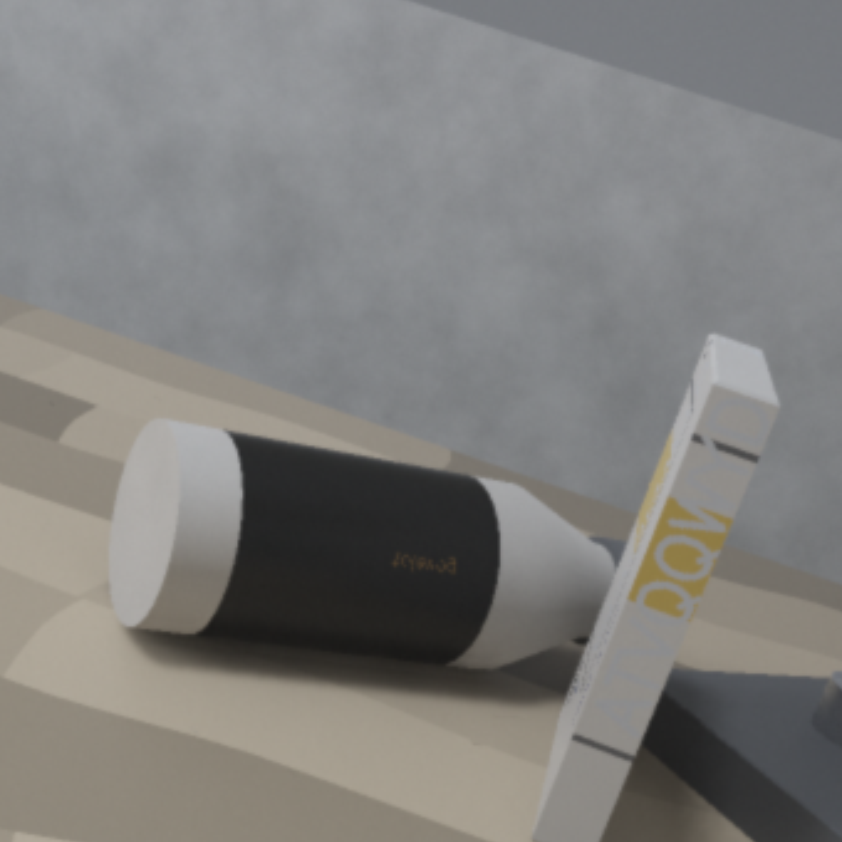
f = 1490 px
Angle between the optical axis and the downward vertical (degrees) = 77
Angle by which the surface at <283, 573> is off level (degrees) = 85
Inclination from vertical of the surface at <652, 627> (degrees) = 0
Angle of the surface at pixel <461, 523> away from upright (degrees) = 49
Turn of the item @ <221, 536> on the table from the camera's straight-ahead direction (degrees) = 62
